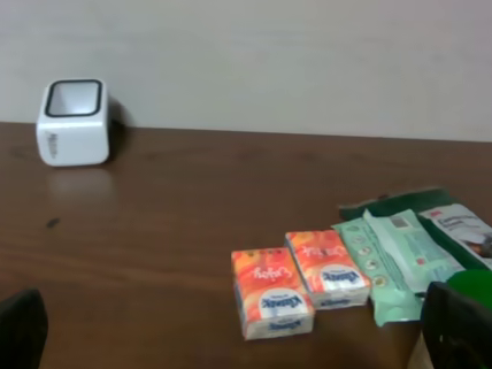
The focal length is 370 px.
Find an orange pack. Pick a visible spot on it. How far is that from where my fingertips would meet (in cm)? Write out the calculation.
Where the fingertips would meet: at (226, 319), depth ≈ 9.5 cm
Orange pack: at (273, 299), depth ≈ 28.1 cm
Ahead = object depth − fingertip depth = 28.1 − 9.5 = 18.6 cm
Right of the fingertips ≈ 3.4 cm
Down from the fingertips ≈ 5.3 cm
Straight-line distance = √(ahead² + right² + down²) = √(18.6² + 3.4² + 5.3²) = 19.6 cm
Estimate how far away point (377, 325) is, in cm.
29.4
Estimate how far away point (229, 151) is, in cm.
56.1
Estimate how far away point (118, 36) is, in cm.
55.9
